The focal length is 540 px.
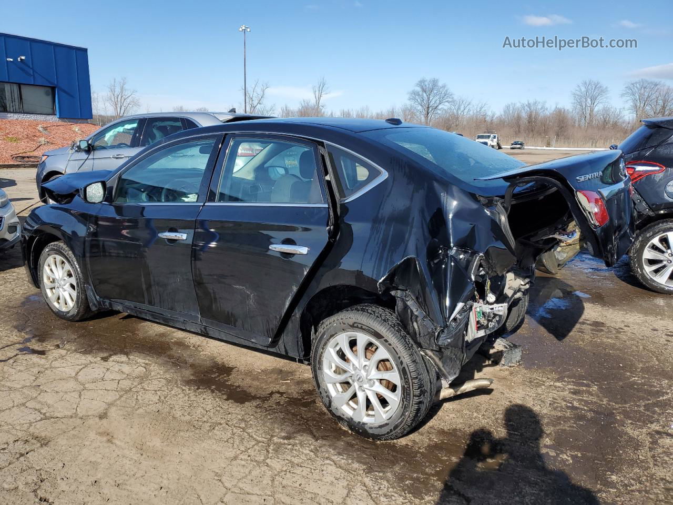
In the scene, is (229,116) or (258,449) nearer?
(258,449)

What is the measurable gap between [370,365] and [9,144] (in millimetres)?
29886

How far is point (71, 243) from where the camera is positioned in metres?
4.59

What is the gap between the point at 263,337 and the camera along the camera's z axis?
3.50 metres

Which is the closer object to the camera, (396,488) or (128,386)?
(396,488)

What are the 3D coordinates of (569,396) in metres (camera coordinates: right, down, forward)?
(1.58, 0.98, 3.65)

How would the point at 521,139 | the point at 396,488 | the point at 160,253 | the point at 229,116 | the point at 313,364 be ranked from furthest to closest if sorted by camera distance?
the point at 521,139
the point at 229,116
the point at 160,253
the point at 313,364
the point at 396,488

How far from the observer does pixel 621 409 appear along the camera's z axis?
3480mm

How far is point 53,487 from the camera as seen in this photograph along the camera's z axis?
2682 millimetres

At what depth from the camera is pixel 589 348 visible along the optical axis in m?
4.48

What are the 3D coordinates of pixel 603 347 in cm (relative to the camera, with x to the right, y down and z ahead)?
(223, 79, 449)

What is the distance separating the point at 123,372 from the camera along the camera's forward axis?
156 inches

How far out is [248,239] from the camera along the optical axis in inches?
135

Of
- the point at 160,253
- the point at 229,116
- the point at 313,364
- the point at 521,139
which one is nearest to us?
the point at 313,364

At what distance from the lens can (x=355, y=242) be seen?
3.04 metres

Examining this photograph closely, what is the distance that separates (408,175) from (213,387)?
2024mm

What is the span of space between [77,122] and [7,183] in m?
24.4

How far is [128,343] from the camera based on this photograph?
14.8ft

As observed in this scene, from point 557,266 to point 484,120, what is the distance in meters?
80.5

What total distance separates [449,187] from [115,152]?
7271mm

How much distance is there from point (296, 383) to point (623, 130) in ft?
242

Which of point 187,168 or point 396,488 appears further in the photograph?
point 187,168

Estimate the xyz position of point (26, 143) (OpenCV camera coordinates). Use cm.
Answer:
(-1622, -570, 2803)
